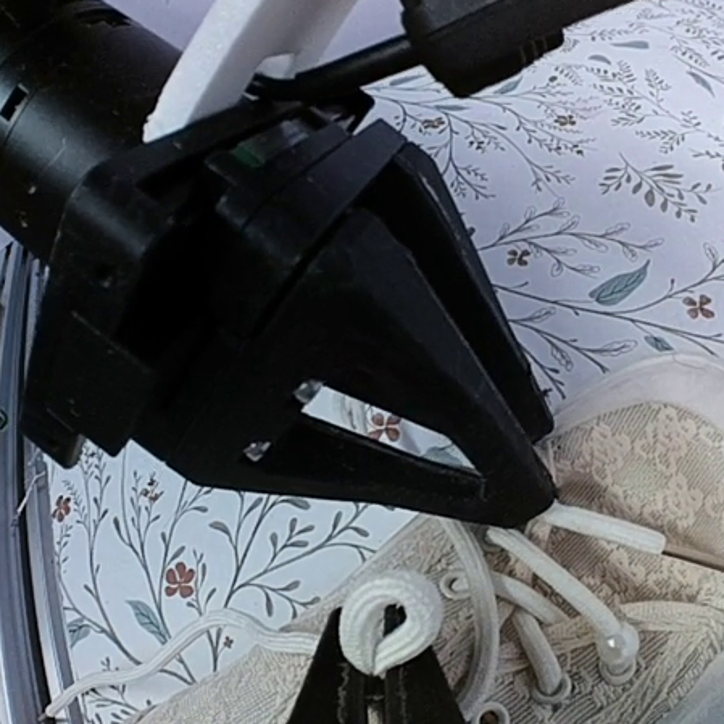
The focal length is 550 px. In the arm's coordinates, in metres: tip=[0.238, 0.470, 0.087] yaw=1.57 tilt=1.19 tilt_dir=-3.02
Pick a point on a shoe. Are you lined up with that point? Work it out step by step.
Shoe: at (611, 616)
Going straight down, the gripper lands at: (453, 673)
Error right in the picture ≈ 0.045 m
Error up in the picture ≈ -0.001 m
Picture right, in the arm's axes = (cos(yaw), sin(yaw)) = (cos(1.57), sin(1.57)) = (0.001, 1.000)
Picture up, in the arm's axes = (-sin(yaw), cos(yaw)) = (-1.000, 0.001)
Move = error right * picture right + error up * picture up = 0.045 * (0.001, 1.000) + (-0.001) * (-1.000, 0.001) = (0.001, 0.045) m
Target = tip + move = (0.238, 0.470) + (0.001, 0.045) = (0.239, 0.515) m
Distance to move = sqrt(0.001^2 + 0.045^2) = 0.045 m
Lined up (within 0.02 m)? 0.045 >= 0.02, so no
